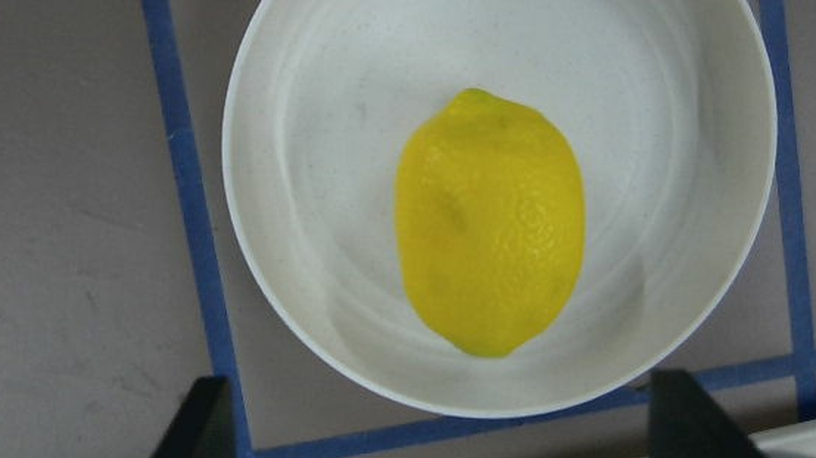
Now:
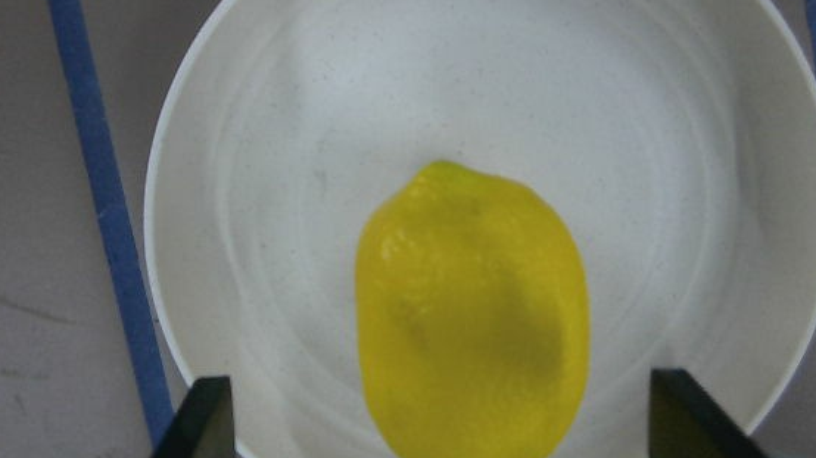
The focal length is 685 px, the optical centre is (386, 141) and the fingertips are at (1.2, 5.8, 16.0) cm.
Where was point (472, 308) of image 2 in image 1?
[501, 197]
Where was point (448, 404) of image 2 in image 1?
[479, 274]
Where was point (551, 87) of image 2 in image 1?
[553, 39]
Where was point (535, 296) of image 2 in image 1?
[549, 190]
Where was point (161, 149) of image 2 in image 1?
[239, 77]
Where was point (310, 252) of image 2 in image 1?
[349, 172]
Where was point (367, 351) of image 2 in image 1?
[413, 235]
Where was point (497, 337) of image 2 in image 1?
[519, 222]
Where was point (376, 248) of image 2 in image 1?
[422, 153]
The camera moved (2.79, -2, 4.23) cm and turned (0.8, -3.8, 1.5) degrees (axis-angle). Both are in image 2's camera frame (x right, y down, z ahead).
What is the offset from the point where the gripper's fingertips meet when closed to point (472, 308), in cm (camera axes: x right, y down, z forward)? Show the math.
In image 1: (501, 197)
Lens distortion: small
Corrected for the turn = (501, 197) rotated by (-0.8, 3.8, -1.5) degrees = (550, 204)
Disparity in y = 204 - 308 = -104 px
Pixels from centre = 204 - 141 = 63 px
Depth = (focal length × move down - pixels from centre × move ahead) / disparity = (685 × (-2) - 63 × 4.23) / (-104) = (-1370 - 266.49) / (-104) = -1636.49 / (-104) = 15.7 cm
Right of the camera = (x - centre x) × depth / focal length = (472 - 386) × 15.7 / 685 = 2.0 cm
Down from the camera = (y - centre y) × depth / focal length = (308 - 141) × 15.7 / 685 = 3.8 cm
From the fingertips = (right, down, depth) - fingertips = (2.0, 3.8, 15.7) - (1.2, 5.8, 16.0) = (0.8, -2.0, -0.3) cm
Between the fingers? no
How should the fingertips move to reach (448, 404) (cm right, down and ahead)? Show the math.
In image 1: (479, 274)
Lens distortion: small
Corrected for the turn = (479, 274) rotated by (-0.8, 3.8, -1.5) degrees = (530, 282)
Disparity in y = 282 - 404 = -122 px
Pixels from centre = 282 - 141 = 141 px
Depth = (focal length × move down - pixels from centre × move ahead) / disparity = (685 × (-2) - 141 × 4.23) / (-122) = (-1370 - 596.43) / (-122) = -1966.43 / (-122) = 16.1 cm
Right of the camera = (x - centre x) × depth / focal length = (448 - 386) × 16.1 / 685 = 1.5 cm
Down from the camera = (y - centre y) × depth / focal length = (404 - 141) × 16.1 / 685 = 6.2 cm
From the fingertips = (right, down, depth) - fingertips = (1.5, 6.2, 16.1) - (1.2, 5.8, 16.0) = (0.3, 0.4, 0.1) cm
Between the fingers? yes
